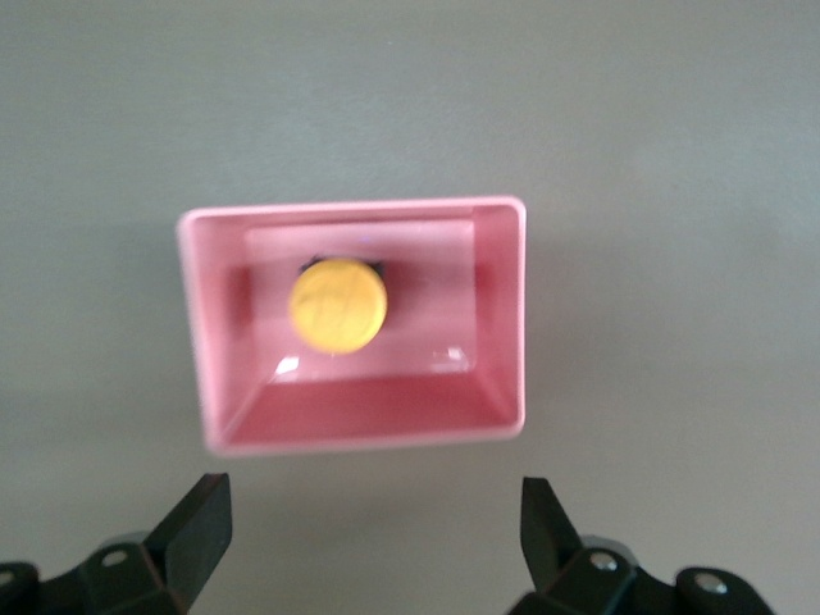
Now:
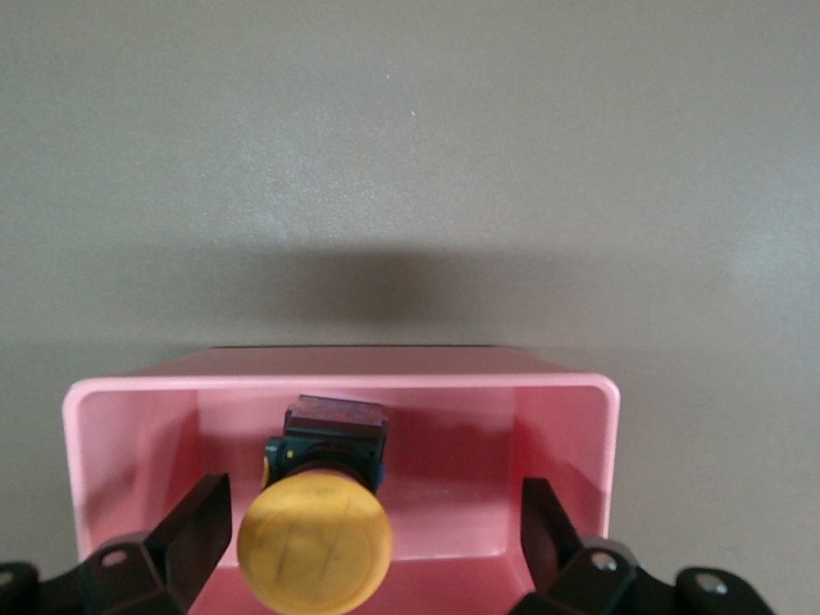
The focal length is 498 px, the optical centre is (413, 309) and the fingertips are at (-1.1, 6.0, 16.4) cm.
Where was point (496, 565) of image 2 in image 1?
[470, 378]
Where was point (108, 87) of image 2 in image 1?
[172, 35]
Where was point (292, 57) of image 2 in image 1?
[300, 4]
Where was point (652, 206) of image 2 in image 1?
[568, 104]
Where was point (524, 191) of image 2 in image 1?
[473, 96]
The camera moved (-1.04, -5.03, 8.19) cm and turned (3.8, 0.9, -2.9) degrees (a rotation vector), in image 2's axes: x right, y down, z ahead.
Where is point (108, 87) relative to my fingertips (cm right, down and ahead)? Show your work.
Match in image 1: (172, 35)
Lens distortion: small
Corrected for the turn = (172, 35) rotated by (-3.8, -0.9, 2.9) degrees = (184, 63)
Disparity in x = 184 - 108 = 76 px
Pixels from centre = 184 - 413 = -229 px
Depth = (focal length × move right - pixels from centre × move ahead) / disparity = (498 × (-1.04) - (-229) × 8.19) / 76 = (-517.92 - (-1875.51)) / 76 = 1357.59 / 76 = 17.9 cm
Right of the camera ≈ -11.1 cm
Down from the camera ≈ -8.1 cm
From the fingertips = (right, down, depth) - fingertips = (-11.1, -8.1, 17.9) - (-1.1, 6.0, 16.4) = (-10.0, -14.1, 1.5) cm
Between the fingers? no
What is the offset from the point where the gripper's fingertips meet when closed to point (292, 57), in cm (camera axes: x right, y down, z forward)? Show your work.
Match in image 1: (300, 4)
Lens distortion: small
Corrected for the turn = (300, 4) rotated by (-3.8, -0.9, 2.9) degrees = (310, 42)
Disparity in x = 310 - 292 = 18 px
Pixels from centre = 310 - 413 = -103 px
Depth = (focal length × move right - pixels from centre × move ahead) / disparity = (498 × (-1.04) - (-103) × 8.19) / 18 = (-517.92 - (-843.57)) / 18 = 325.65 / 18 = 18.1 cm
Right of the camera = (x - centre x) × depth / focal length = (292 - 413) × 18.1 / 498 = -4.4 cm
Down from the camera = (y - centre y) × depth / focal length = (57 - 309) × 18.1 / 498 = -9.2 cm
From the fingertips = (right, down, depth) - fingertips = (-4.4, -9.2, 18.1) - (-1.1, 6.0, 16.4) = (-3.3, -15.2, 1.7) cm
Between the fingers? no
